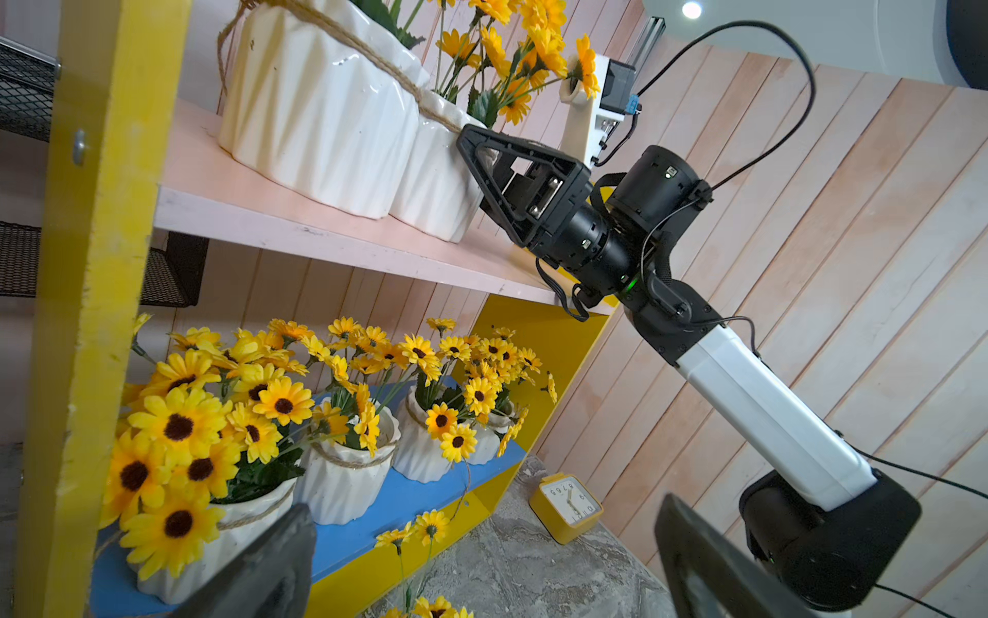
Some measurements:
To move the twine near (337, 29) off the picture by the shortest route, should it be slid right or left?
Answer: left
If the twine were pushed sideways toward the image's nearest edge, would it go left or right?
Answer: left
